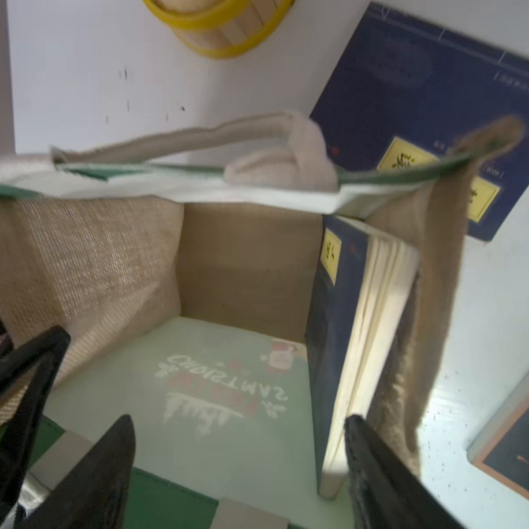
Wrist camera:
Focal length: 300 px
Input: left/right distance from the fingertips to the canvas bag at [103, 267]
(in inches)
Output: Looks like 4.3 in to the left.
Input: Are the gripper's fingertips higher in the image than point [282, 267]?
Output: No.
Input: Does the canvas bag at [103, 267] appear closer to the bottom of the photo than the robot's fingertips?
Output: No.
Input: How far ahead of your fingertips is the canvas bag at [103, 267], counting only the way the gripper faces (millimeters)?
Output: Still 142 mm.
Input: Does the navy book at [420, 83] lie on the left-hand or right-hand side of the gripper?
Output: Looks like right.
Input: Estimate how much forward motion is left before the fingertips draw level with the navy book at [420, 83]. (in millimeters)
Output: 234 mm more.
